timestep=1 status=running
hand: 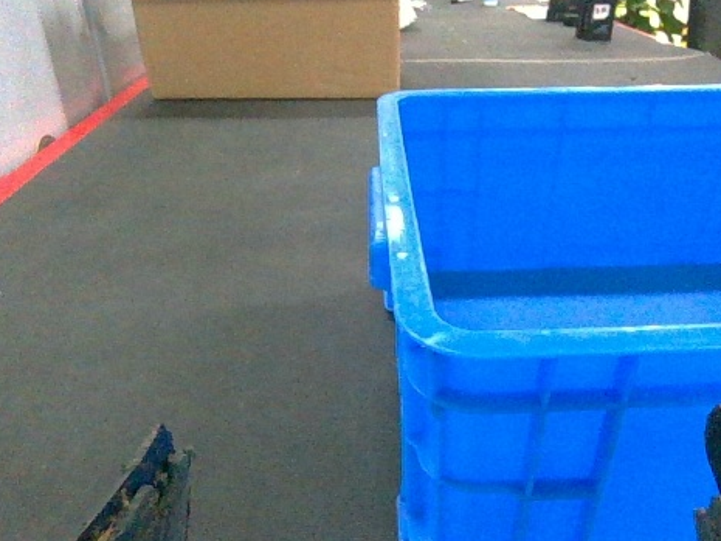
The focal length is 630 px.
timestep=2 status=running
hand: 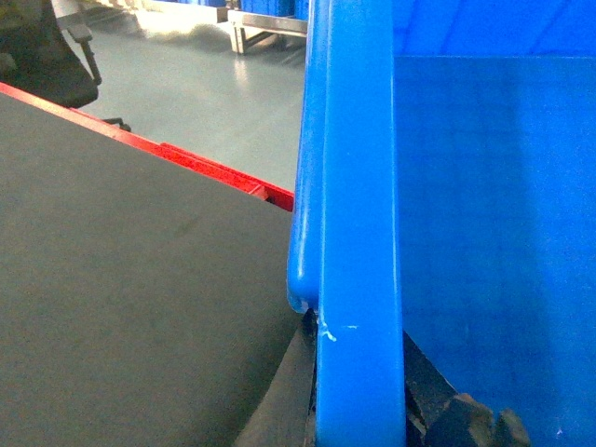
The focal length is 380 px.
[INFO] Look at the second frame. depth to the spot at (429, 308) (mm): 229
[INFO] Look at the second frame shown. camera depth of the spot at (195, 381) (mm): 353
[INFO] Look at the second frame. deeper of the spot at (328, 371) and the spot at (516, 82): spot at (516, 82)
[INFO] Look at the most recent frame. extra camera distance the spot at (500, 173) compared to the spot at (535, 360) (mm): 33
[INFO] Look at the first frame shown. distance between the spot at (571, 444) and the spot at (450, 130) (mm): 310
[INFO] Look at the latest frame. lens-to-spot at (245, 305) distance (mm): 414
